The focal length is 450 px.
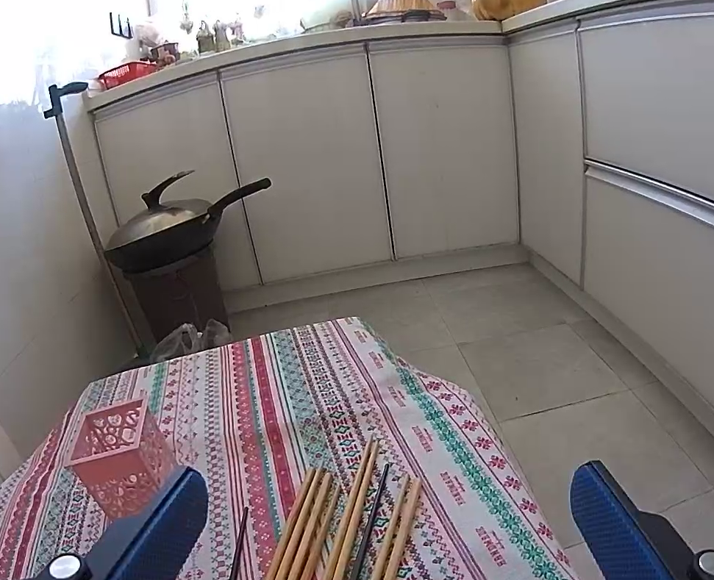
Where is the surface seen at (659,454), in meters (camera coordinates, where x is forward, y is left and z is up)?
(0.616, -0.522, -0.272)

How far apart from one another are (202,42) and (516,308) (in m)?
1.560

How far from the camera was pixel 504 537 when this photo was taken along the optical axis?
290 millimetres

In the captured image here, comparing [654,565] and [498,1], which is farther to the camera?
[498,1]

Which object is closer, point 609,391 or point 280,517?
point 280,517

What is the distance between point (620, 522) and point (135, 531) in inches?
4.02

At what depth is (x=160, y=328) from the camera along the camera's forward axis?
1.120m

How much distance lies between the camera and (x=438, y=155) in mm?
1266

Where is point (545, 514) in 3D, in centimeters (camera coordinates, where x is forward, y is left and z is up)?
(58.0, -28.3, -33.4)

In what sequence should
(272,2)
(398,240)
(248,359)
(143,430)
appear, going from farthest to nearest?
(272,2) → (398,240) → (248,359) → (143,430)

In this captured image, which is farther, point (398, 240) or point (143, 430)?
point (398, 240)

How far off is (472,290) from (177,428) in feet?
3.347

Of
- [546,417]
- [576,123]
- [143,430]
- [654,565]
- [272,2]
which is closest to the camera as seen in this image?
[654,565]

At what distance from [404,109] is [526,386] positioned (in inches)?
32.02

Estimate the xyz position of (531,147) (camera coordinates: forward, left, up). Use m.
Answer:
(1.167, -0.479, 0.413)

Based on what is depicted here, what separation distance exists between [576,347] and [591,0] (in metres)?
0.776

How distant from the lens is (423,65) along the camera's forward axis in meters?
1.160

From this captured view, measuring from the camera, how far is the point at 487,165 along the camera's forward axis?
128.4 cm

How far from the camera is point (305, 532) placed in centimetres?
32.8

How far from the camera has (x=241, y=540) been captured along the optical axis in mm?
333

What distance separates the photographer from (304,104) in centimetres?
118.2

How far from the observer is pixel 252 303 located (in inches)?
55.50

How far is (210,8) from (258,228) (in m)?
1.082
